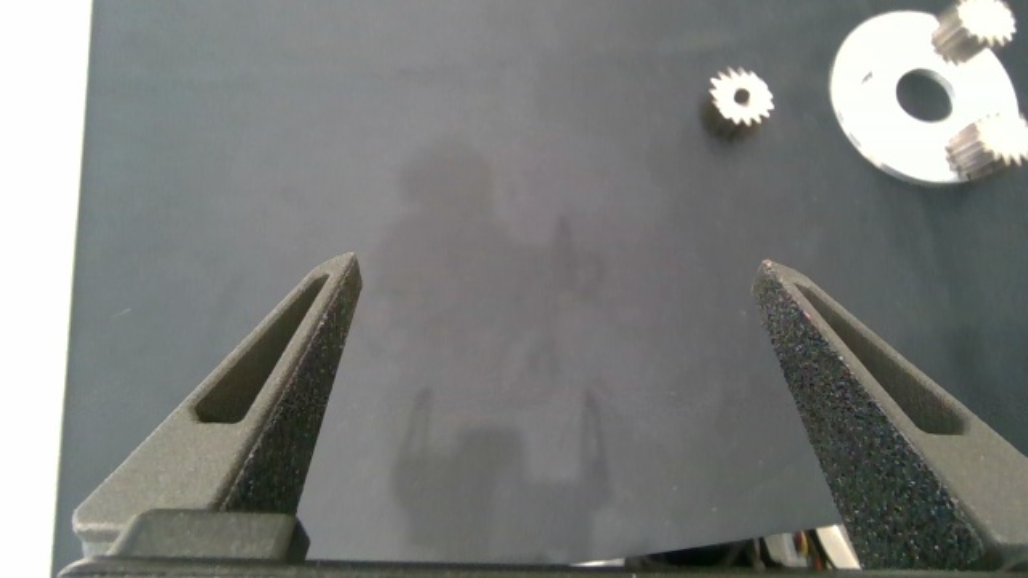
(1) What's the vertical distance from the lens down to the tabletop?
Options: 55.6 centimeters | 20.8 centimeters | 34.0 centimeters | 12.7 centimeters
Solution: 34.0 centimeters
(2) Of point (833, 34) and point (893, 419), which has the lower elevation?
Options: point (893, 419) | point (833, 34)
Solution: point (833, 34)
